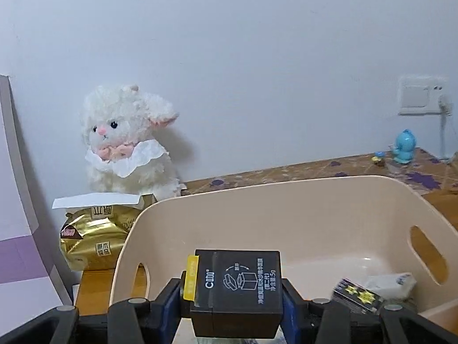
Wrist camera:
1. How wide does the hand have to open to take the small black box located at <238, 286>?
approx. 36mm
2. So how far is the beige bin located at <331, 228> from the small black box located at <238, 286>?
approx. 284mm
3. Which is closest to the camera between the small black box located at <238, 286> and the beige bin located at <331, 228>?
the small black box
